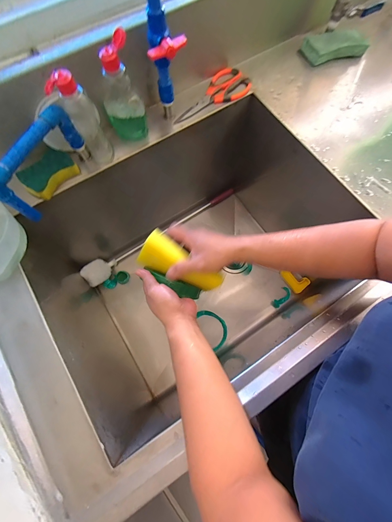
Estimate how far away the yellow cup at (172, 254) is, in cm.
42.2
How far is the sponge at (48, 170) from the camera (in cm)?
46.0
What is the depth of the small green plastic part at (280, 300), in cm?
78.6
